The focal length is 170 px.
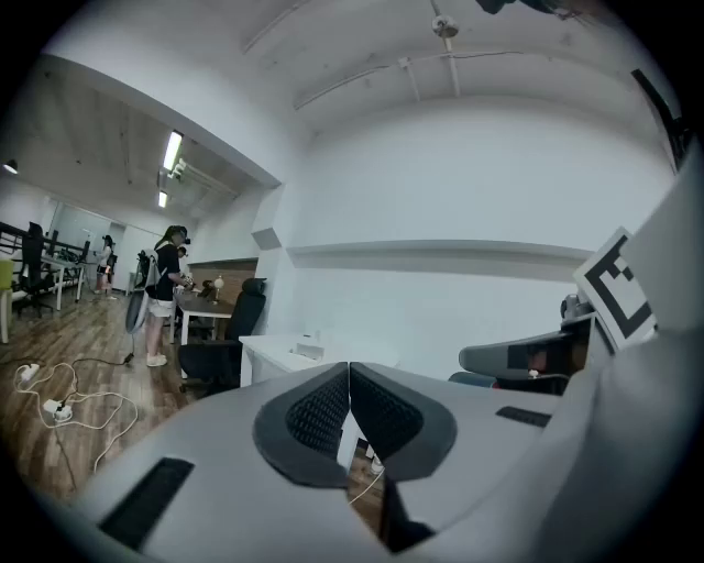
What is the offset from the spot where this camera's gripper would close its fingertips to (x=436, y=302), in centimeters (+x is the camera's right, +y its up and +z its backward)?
(49.4, -6.6, -80.6)

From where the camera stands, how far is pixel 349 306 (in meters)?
1.201

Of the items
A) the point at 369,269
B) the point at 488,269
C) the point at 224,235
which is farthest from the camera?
the point at 224,235

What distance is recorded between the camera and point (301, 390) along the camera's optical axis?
7.0cm

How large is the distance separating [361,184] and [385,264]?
0.657m

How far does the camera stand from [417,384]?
0.238ft

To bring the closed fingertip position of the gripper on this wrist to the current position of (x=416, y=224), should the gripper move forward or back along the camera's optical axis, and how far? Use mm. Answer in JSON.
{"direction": "forward", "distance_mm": 798}

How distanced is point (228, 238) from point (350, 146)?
245.9 centimetres

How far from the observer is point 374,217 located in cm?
105.5

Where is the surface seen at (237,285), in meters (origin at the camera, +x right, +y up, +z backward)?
(-1.709, -0.038, -2.205)

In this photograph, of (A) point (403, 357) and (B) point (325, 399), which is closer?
(B) point (325, 399)

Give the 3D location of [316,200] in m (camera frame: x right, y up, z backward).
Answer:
(-0.312, 0.737, -1.379)

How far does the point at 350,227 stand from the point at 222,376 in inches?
57.61

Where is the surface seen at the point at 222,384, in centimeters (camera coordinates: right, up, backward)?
(-129.1, -102.4, -126.7)

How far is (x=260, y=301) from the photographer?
49.69 inches

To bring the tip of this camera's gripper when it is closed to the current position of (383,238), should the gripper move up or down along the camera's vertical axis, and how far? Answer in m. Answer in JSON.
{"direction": "up", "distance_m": 0.331}

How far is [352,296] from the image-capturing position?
1.202 meters

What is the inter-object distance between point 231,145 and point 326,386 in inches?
70.67

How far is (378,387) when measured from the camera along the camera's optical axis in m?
0.077

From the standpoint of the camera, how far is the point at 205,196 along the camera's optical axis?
3.027 metres

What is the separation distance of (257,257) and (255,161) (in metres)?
1.049

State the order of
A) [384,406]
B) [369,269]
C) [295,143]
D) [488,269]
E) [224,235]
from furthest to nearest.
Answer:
[224,235] > [295,143] > [369,269] > [488,269] > [384,406]

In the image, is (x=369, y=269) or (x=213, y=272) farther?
(x=213, y=272)

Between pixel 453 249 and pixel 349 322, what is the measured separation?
0.847 meters

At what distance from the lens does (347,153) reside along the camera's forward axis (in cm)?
132.5

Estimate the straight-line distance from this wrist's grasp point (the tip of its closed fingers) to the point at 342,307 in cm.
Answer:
112.9

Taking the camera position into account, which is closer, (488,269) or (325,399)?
(325,399)
